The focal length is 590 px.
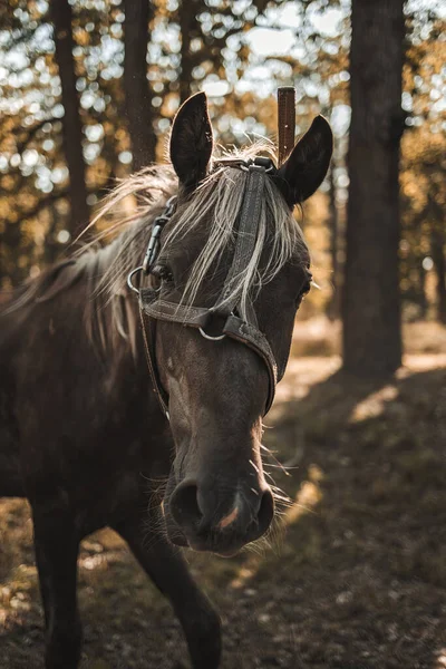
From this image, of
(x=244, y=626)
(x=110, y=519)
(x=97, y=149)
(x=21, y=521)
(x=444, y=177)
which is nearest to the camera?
(x=110, y=519)

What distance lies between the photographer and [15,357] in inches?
134

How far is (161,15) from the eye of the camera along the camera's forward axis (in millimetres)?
7102

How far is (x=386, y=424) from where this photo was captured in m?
7.83

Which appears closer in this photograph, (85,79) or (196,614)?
(196,614)

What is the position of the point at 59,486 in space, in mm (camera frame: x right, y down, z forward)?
(-815, 759, 2951)

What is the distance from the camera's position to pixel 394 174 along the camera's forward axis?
30.3 feet

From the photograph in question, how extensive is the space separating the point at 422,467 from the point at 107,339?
4762 mm

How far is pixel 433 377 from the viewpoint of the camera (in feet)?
30.2

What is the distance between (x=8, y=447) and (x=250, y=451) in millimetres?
1956

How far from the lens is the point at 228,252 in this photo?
225 centimetres

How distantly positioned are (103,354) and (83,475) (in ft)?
2.04

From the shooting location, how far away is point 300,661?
3.88m

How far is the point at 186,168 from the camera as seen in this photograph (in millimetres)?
2578

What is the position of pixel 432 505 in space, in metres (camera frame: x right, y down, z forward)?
(2.11, 1.73, 5.97)

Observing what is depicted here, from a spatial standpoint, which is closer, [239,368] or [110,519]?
[239,368]

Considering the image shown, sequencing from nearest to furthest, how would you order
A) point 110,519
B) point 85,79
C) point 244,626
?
point 110,519 → point 244,626 → point 85,79

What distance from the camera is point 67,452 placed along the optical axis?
2.95 metres

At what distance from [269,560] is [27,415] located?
3070 millimetres

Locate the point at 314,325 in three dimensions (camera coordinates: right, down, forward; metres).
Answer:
(3.53, -0.36, 22.70)

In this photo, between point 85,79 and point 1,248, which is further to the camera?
point 1,248

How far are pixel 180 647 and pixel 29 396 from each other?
218 cm

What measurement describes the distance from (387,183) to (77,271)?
23.0ft
